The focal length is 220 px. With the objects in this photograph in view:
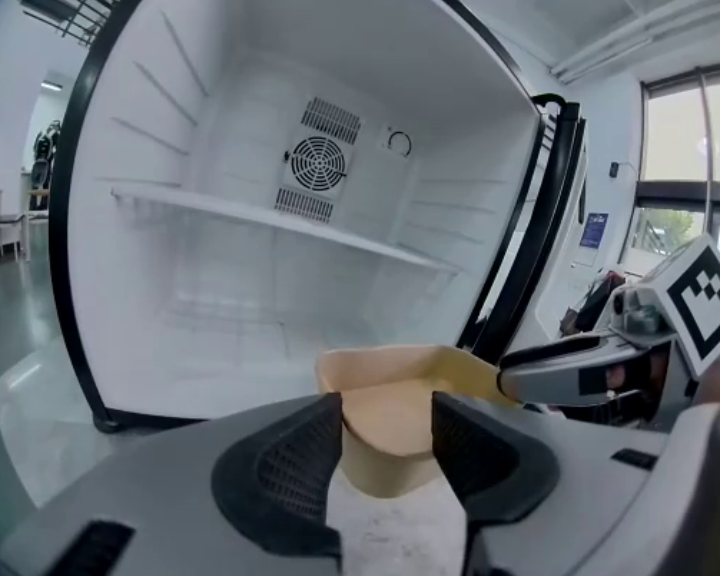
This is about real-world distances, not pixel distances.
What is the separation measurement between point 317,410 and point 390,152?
1.260ft

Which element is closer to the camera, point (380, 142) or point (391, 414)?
point (391, 414)

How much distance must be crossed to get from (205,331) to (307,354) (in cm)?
14.0

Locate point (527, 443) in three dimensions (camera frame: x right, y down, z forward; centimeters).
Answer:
(4.6, 4.5, 4.3)

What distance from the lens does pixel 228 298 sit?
0.327 m

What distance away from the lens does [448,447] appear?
0.077 metres

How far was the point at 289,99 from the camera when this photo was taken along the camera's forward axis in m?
0.251

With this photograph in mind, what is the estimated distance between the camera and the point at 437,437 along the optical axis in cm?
8.9

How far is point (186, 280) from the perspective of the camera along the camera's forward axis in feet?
0.952

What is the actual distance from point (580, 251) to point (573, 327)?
916 millimetres

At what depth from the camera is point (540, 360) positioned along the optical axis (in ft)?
0.408

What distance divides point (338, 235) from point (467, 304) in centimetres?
17.7

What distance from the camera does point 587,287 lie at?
5.185ft

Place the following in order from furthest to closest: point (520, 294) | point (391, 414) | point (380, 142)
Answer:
point (380, 142)
point (520, 294)
point (391, 414)

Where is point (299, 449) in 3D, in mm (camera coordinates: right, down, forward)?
(-22, 56, 65)

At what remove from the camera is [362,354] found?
0.151 meters

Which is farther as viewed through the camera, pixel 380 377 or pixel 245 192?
pixel 245 192

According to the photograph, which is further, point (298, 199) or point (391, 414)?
point (298, 199)

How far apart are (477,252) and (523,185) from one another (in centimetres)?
10.1

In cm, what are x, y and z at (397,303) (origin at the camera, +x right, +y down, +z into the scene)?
(6.3, 2.6, 36.4)

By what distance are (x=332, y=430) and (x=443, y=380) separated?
0.400 feet

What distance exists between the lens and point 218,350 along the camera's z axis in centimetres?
23.9

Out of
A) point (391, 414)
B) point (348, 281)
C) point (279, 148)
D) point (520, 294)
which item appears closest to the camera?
point (391, 414)
